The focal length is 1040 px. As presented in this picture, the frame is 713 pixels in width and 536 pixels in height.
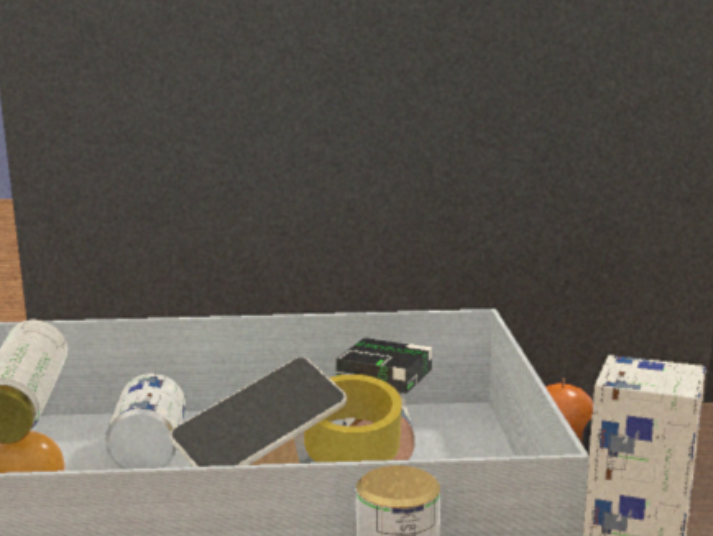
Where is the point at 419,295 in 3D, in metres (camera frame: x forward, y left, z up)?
(1.598, -0.097, -0.042)

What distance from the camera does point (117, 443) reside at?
3.471 feet

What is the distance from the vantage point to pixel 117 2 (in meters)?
1.495

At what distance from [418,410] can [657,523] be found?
48.3cm

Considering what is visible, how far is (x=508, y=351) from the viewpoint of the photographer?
3.736 feet

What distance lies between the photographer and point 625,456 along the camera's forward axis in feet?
2.537

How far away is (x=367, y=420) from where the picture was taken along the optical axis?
103.8 centimetres

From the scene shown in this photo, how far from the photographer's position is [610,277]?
158.2cm

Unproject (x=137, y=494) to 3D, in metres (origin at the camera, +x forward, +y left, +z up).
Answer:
(0.828, 0.178, -0.183)

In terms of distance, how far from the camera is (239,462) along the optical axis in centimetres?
91.3

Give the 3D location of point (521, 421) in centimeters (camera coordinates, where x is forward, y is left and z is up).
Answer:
(107.7, -17.3, -16.1)

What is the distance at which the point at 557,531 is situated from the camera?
0.862 m

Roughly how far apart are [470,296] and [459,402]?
1.199 ft

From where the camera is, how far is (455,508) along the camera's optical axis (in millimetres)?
850
